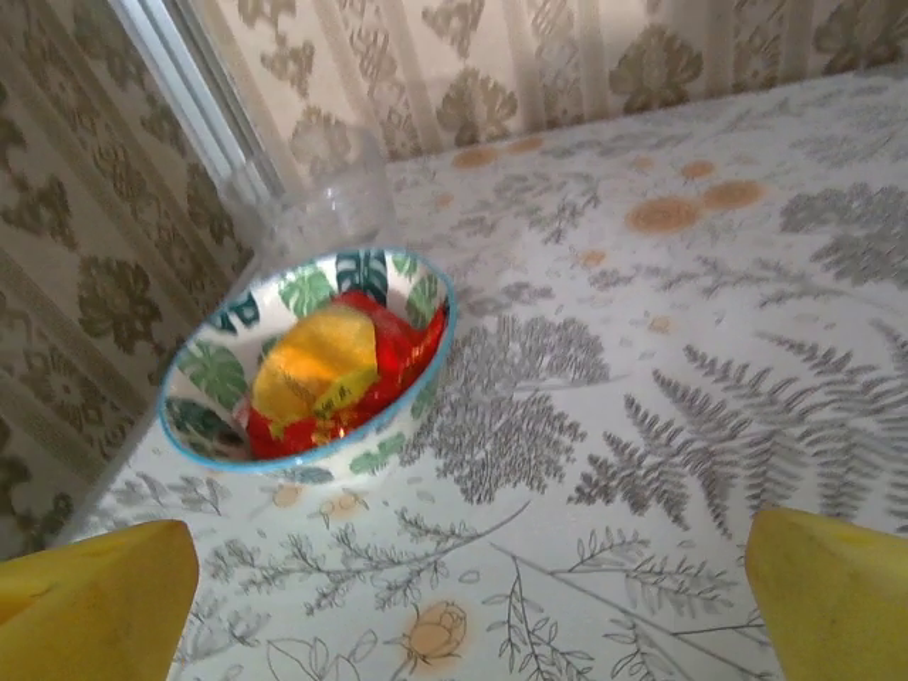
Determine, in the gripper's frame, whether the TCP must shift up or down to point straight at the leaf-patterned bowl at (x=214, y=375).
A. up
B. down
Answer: B
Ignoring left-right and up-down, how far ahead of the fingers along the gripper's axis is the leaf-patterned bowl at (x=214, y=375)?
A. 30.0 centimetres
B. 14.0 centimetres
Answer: B
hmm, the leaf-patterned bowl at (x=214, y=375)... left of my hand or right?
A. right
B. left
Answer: B
